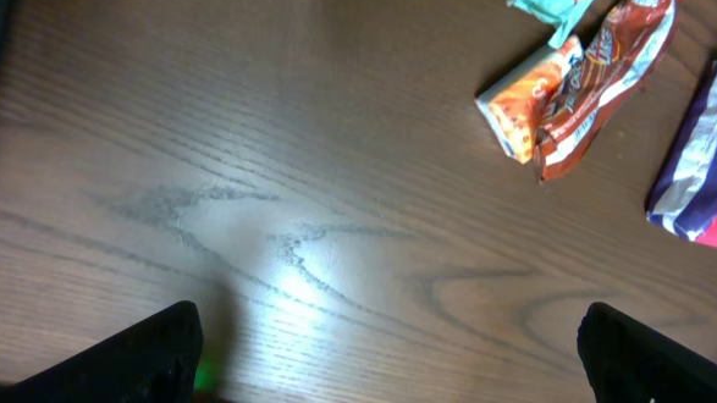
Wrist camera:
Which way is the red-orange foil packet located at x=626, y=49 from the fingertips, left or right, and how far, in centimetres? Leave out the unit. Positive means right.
+15.2
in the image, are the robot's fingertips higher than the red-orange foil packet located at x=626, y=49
no
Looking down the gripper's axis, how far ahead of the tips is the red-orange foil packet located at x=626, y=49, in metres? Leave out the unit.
0.194
